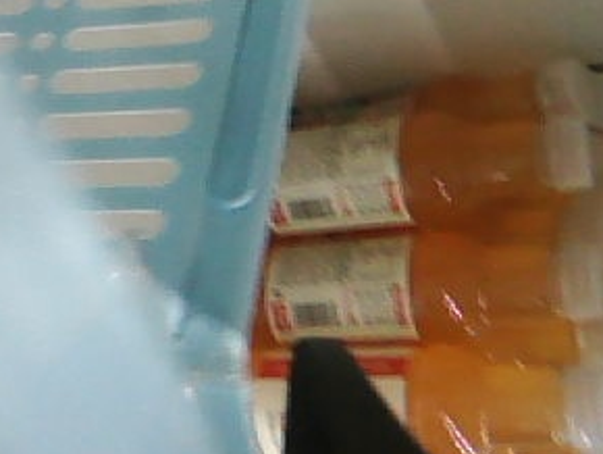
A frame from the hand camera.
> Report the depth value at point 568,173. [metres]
0.561 m
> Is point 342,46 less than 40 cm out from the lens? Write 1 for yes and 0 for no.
0
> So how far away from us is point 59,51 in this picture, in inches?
11.9 in
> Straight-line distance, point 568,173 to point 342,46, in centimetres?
15.4 cm
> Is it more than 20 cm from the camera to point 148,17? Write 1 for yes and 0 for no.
1
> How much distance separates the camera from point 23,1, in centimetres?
31.4 cm
